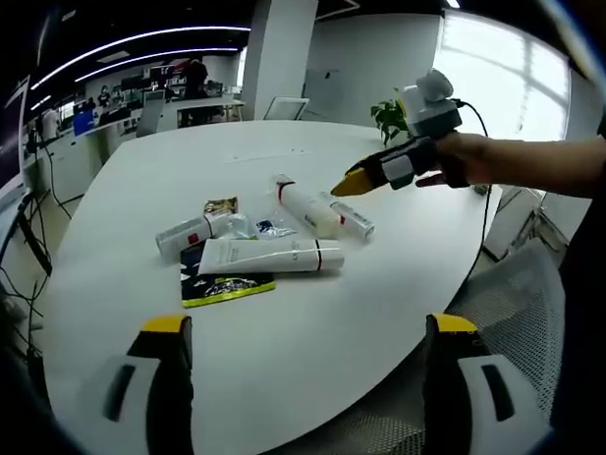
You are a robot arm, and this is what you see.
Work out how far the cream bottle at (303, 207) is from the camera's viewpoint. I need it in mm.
~343 millimeters
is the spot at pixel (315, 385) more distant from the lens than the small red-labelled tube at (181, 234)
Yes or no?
No
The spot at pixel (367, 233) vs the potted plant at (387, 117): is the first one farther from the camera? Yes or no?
No
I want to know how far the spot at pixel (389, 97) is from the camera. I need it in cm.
~221.5 centimeters
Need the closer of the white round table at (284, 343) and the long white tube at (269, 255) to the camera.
The white round table
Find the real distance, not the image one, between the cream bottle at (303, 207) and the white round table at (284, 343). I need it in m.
~0.216 meters
